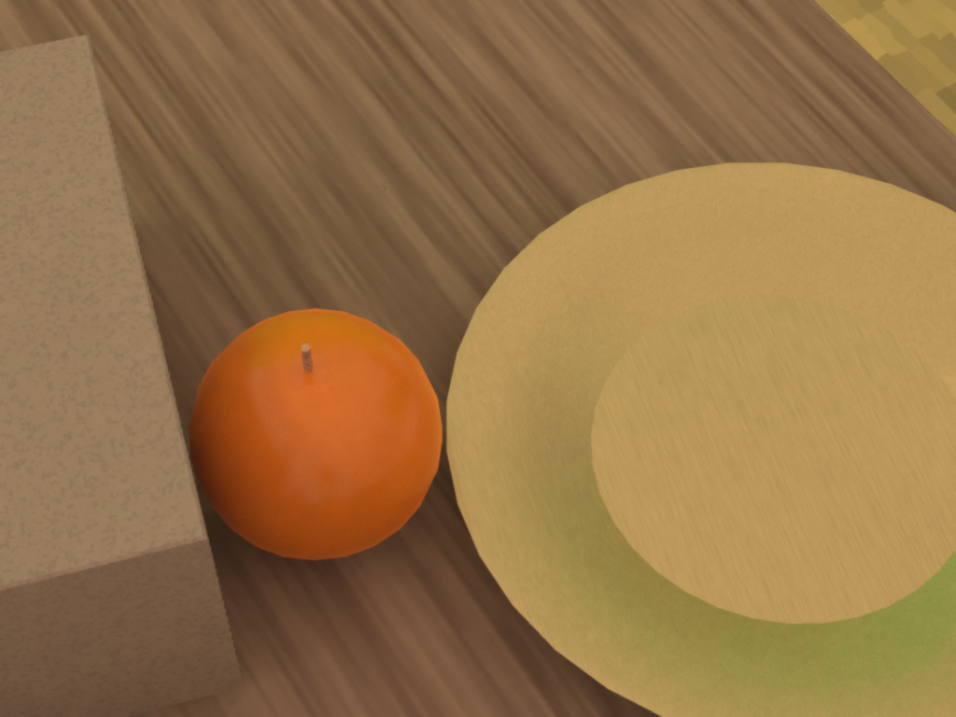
Q: Guess how far point (898, 561) is from the lens. (Unit: inches)
A: 19.9
Q: distance camera the plate seen at (725, 442)
(Unit: inches)
A: 20.8
Q: Do you think point (722, 550) or point (606, 119) is closer to the camera?
A: point (722, 550)
Q: Please determine whether point (42, 638) is closer to the camera than point (228, 542). (Y/N)
A: Y
Q: For this image, is point (216, 505) less than 10 inches away from the camera? (Y/N)
A: N
Q: Estimate the distance between the camera and point (93, 180). (Unit: inches)
A: 18.8
Q: Work out how far point (93, 180) is from point (228, 542). (Unit: inches)
A: 4.4
